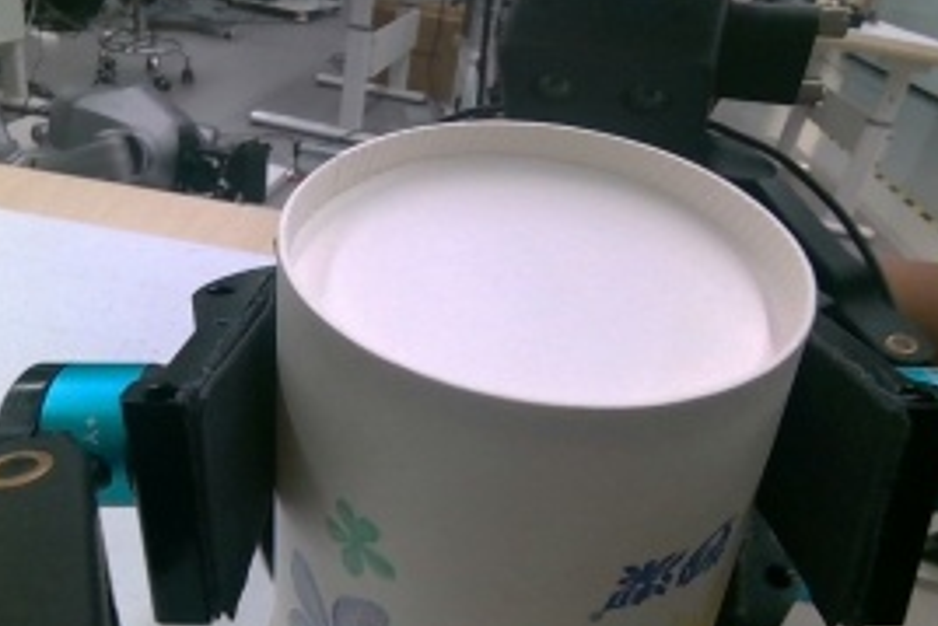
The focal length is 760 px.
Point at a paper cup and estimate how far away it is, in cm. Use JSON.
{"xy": [551, 295], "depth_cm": 7.1}
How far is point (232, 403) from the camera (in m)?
0.077
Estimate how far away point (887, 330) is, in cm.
13.3
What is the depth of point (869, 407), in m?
0.071
